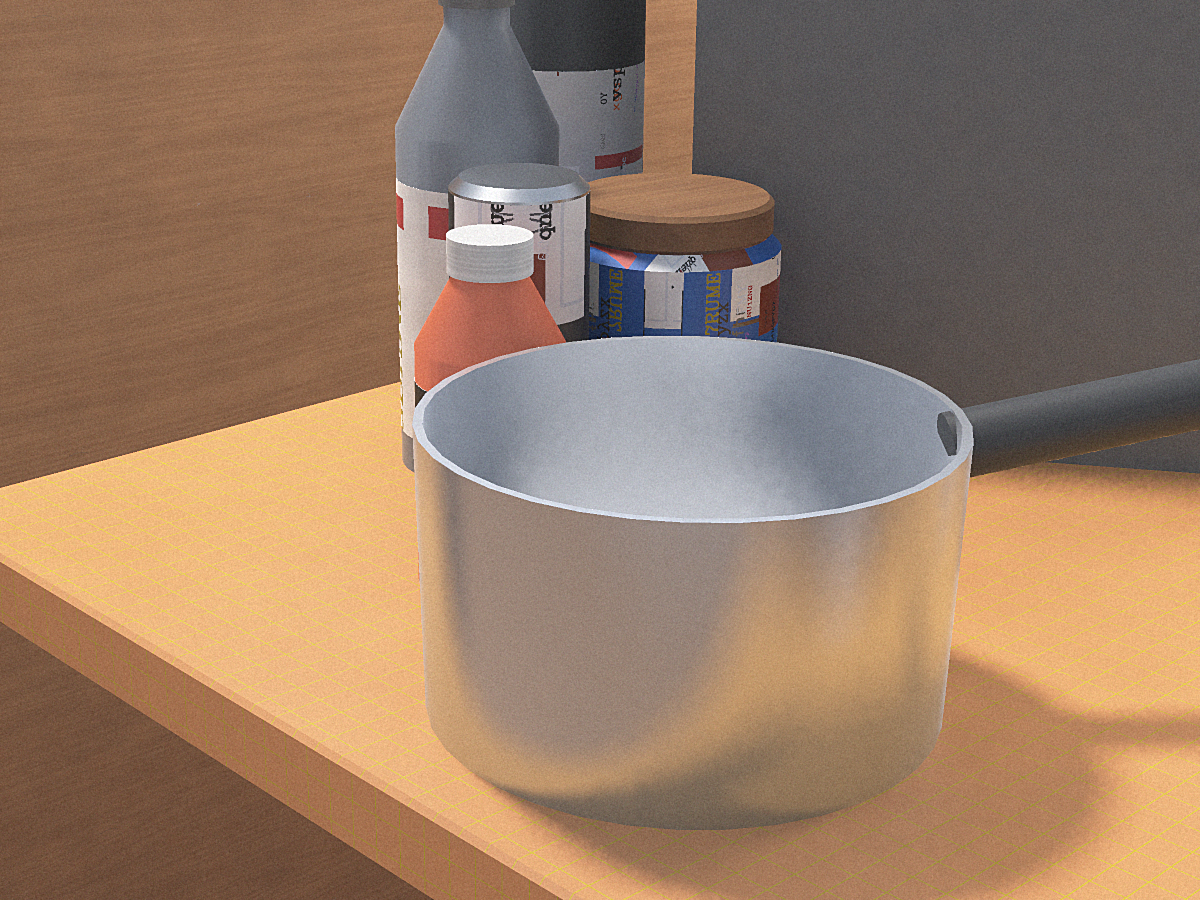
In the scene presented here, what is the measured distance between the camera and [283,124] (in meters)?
1.220

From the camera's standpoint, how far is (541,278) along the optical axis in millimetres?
737

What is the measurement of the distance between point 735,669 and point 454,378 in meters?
0.152

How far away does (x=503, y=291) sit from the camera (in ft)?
2.245

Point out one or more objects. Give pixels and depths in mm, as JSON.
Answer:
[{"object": "pot", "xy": [710, 612], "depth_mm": 545}]

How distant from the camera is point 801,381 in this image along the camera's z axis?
68.4cm

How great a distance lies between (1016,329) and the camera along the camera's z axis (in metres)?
0.837

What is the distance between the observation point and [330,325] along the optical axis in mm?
1286

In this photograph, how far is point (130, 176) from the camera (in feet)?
3.792

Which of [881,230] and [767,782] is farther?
[881,230]

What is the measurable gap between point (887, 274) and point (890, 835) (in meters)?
0.328

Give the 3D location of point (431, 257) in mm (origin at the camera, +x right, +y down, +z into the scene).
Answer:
(-66, -76, 792)

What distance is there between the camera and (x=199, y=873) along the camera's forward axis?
4.359 feet

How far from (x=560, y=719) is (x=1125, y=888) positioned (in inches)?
6.33

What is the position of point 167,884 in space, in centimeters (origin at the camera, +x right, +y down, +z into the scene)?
(-28.2, 28.3, 131.2)

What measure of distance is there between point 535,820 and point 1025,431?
7.52 inches

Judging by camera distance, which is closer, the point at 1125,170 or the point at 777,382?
the point at 777,382
